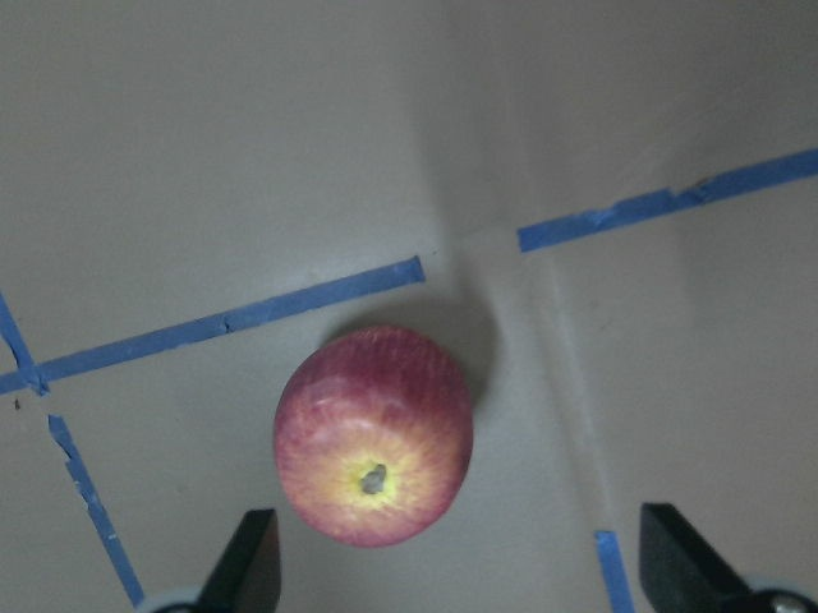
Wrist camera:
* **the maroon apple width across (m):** 0.071
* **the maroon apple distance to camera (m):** 0.198
